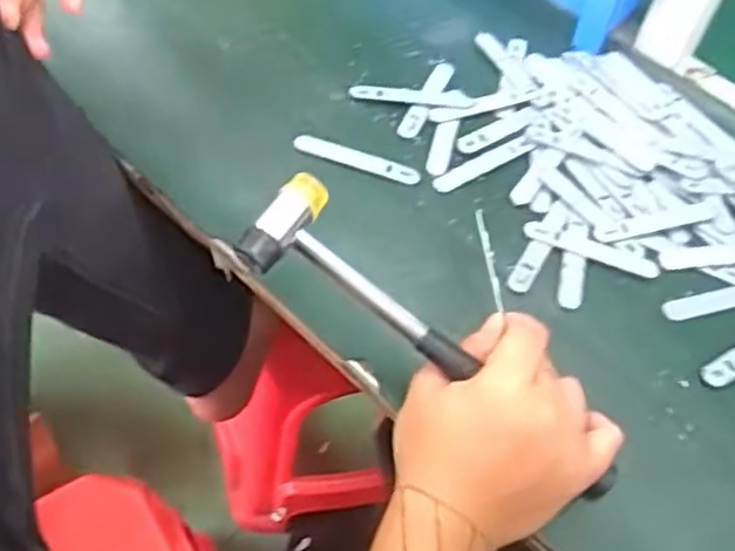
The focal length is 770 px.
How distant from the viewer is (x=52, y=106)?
1.577 feet

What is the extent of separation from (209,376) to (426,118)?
313 mm

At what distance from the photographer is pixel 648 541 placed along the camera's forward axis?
439 millimetres

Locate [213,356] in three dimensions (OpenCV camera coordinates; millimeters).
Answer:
(-139, 74, 700)

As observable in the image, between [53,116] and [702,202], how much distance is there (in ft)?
1.49

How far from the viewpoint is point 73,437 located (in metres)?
1.17

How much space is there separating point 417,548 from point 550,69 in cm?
43.0

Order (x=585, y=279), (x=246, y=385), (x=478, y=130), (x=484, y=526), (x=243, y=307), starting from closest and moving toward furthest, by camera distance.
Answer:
(x=484, y=526), (x=585, y=279), (x=478, y=130), (x=243, y=307), (x=246, y=385)

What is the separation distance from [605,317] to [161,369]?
0.38 m

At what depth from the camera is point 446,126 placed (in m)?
0.60

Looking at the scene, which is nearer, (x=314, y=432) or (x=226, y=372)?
(x=226, y=372)

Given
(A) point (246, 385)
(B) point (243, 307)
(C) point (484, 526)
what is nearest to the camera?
(C) point (484, 526)

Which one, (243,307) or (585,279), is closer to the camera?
(585,279)

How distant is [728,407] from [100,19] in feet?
1.82

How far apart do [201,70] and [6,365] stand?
0.28 meters

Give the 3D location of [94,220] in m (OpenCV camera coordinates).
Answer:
(-0.182, -0.036, 0.517)

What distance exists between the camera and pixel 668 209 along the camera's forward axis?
567mm

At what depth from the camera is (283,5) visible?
67.7 cm

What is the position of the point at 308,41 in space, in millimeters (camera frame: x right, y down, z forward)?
(-50, -198, 656)

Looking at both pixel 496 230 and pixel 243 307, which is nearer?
pixel 496 230

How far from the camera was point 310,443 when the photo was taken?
1.23 meters

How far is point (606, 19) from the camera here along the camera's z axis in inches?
26.09

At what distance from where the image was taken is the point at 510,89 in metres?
0.63
